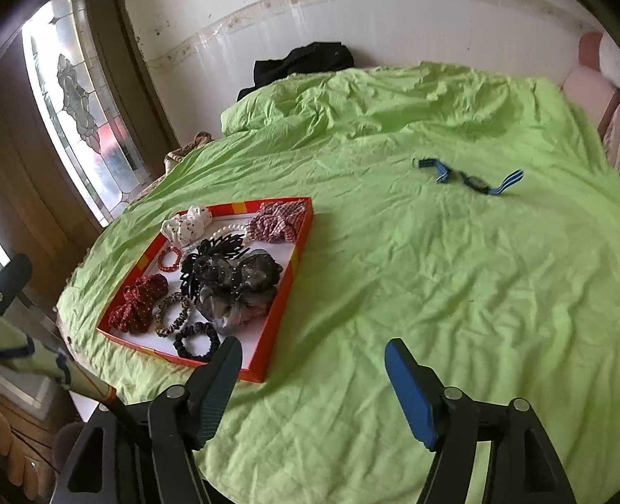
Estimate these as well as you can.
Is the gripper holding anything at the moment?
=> No, its two jaws are open with nothing between them.
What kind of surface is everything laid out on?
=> Things are lying on a wrinkled light green cloth, which looks like a sheet spread over a bed.
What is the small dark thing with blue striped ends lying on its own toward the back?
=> It looks like a wristwatch with a blue striped fabric strap.
Estimate how far from the lens the red-rimmed tray at [291, 270] is.
=> around 273 millimetres
Which object, the black garment at [301, 65] or the green sheet at [442, 299], has more distance to the camera?
=> the black garment
camera distance: the point at [180, 172] less than the point at [138, 157]? (yes/no)
=> yes
